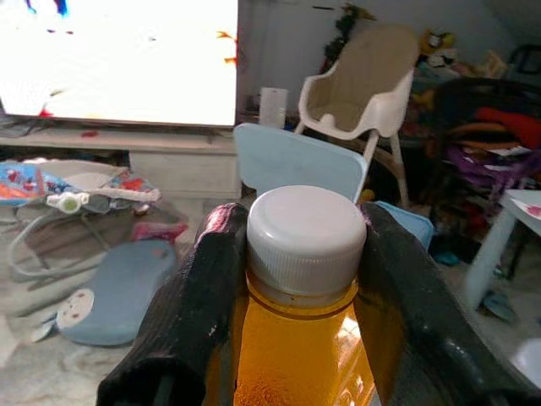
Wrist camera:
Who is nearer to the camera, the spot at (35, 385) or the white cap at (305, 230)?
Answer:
the white cap at (305, 230)
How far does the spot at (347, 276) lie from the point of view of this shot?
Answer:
3.0 in
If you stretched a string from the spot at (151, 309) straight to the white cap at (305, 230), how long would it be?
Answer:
1.4 in
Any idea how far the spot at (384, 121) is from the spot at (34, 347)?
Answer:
53.1 in
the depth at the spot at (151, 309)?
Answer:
2.4 in
